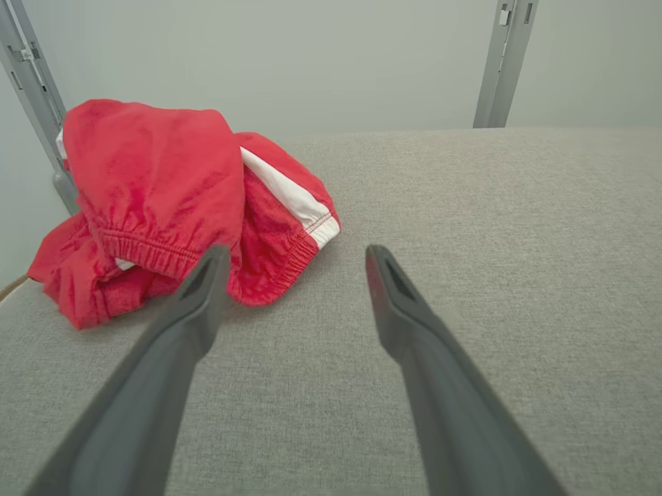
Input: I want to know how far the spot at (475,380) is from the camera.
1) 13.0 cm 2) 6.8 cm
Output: 2)
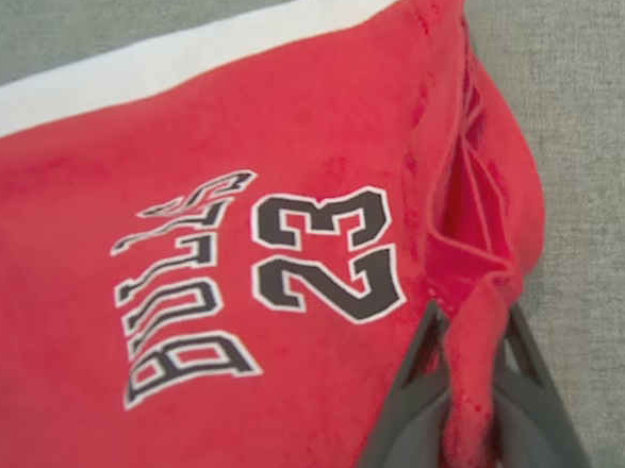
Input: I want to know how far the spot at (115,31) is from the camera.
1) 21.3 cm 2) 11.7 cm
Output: 1)
